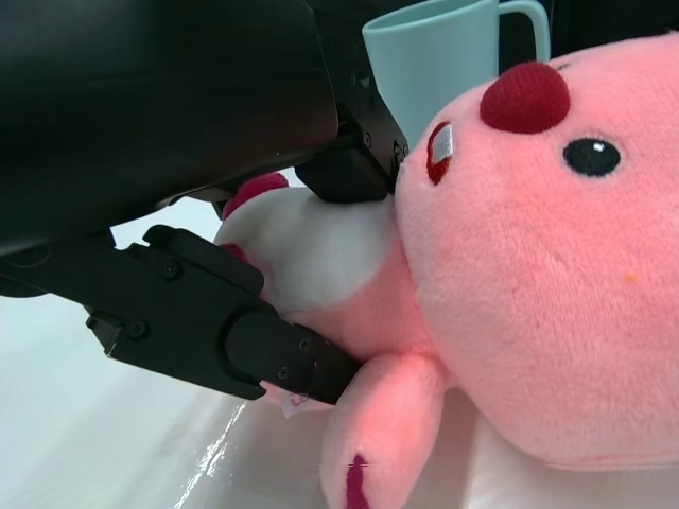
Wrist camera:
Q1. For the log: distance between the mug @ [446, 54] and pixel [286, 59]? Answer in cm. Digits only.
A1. 20.2

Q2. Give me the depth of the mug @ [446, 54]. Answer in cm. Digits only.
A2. 24.6

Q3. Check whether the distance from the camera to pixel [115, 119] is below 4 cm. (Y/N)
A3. N

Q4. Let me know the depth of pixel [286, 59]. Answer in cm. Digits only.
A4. 7.5

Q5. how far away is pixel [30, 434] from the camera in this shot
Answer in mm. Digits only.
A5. 156

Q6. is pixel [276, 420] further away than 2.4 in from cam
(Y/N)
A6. Y

